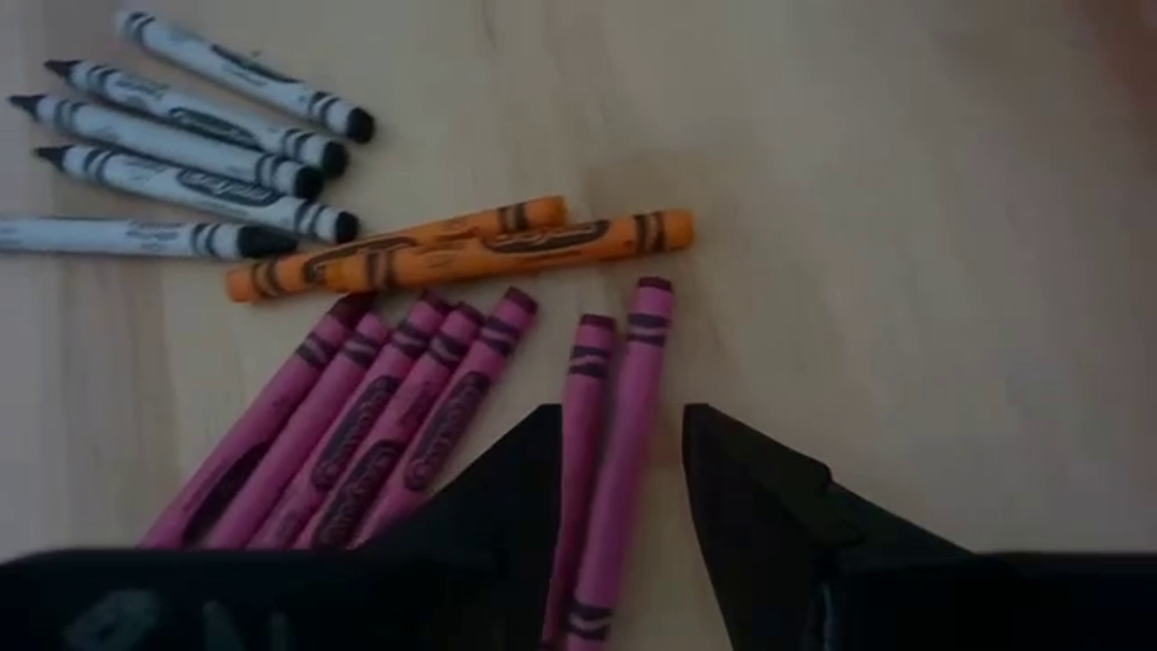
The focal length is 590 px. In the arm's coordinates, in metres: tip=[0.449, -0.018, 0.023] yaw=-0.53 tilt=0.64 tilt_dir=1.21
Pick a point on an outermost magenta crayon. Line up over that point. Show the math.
Outermost magenta crayon: at (194, 509)
Spot straight below the gripper: (640, 441)
Gap right in the image ≈ -0.100 m
Gap up in the image ≈ -0.013 m
Image right, in the arm's axes = (cos(yaw), sin(yaw)) = (cos(-0.53), sin(-0.53)) = (0.863, -0.506)
Image up, in the arm's axes = (-sin(yaw), cos(yaw)) = (0.506, 0.863)
Move = gap right × image right + gap up × image up = -0.100 × (0.863, -0.506) + (-0.013) × (0.506, 0.863) = (-0.093, 0.039) m
Target = tip + move = (0.449, -0.018) + (-0.093, 0.039) = (0.356, 0.021) m
Length of the move = √((-0.093)² + 0.039²) = 0.101 m
Lined up already (within 0.02 m)? 0.101 ≥ 0.02, so no
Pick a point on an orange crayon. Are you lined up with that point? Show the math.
Orange crayon: at (644, 234)
Spot straight below the gripper: (640, 441)
Gap right in the image ≈ 0.002 m
Gap up in the image ≈ 0.046 m
Image right, in the arm's axes = (cos(yaw), sin(yaw)) = (cos(-0.53), sin(-0.53)) = (0.863, -0.506)
Image up, in the arm's axes = (-sin(yaw), cos(yaw)) = (0.506, 0.863)
Move = gap right × image right + gap up × image up = 0.002 × (0.863, -0.506) + 0.046 × (0.506, 0.863) = (0.025, 0.039) m
Target = tip + move = (0.449, -0.018) + (0.025, 0.039) = (0.474, 0.021) m
Length of the move = √(0.025² + 0.039²) = 0.046 m
Lined up (within 0.02 m)? 0.046 ≥ 0.02, so no
